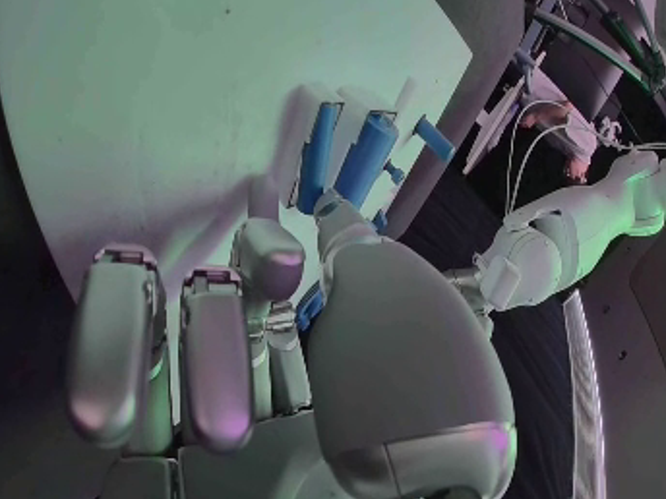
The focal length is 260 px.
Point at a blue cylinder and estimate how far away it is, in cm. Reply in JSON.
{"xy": [376, 138], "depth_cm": 13.2}
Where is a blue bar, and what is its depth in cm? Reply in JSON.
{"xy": [444, 151], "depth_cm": 21.5}
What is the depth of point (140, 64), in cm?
5.5
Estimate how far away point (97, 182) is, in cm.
6.5
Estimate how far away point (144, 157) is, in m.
0.074
